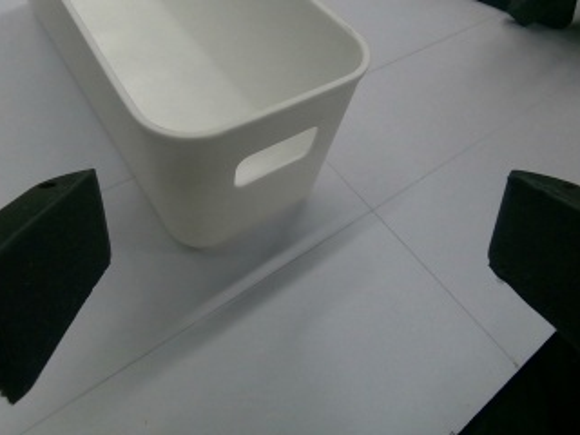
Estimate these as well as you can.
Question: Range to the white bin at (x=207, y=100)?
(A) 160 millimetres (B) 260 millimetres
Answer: B

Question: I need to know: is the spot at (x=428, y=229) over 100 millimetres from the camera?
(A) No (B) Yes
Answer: B

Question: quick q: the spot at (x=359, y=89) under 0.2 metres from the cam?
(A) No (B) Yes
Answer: A

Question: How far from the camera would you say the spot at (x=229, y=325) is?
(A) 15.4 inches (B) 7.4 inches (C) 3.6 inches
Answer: B

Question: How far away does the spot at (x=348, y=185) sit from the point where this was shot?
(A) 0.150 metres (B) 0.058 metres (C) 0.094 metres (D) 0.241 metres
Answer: D

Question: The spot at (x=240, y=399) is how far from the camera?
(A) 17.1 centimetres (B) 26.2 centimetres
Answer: A

